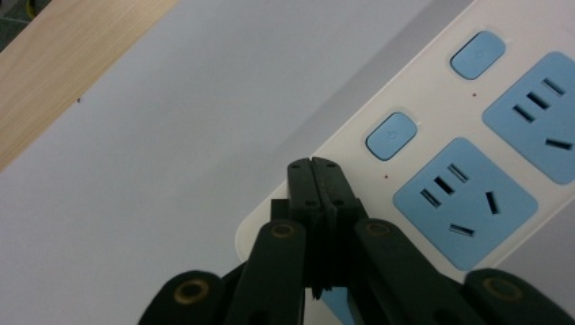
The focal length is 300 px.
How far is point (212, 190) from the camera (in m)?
0.151
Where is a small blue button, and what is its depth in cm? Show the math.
Pixel: (482, 50)
Edges: (459, 74), (496, 36)
Size in pixels = √((496 − 459)² + (74 − 36)²) = 53 px
Actual size ≈ 1.9 cm
Depth = focal length × actual size / size in pixels = 300 × 1.9 / 53 = 10.8 cm
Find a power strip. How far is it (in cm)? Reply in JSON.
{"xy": [452, 152], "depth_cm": 10.3}
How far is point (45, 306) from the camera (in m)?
0.161
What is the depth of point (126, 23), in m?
0.203
